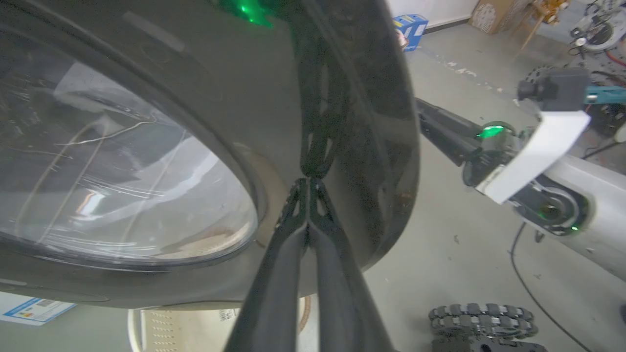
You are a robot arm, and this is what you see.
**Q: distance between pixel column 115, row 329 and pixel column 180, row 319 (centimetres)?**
about 13.3 cm

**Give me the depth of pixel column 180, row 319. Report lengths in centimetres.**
about 49.3 cm

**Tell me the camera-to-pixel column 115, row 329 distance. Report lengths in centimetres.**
about 47.3 cm

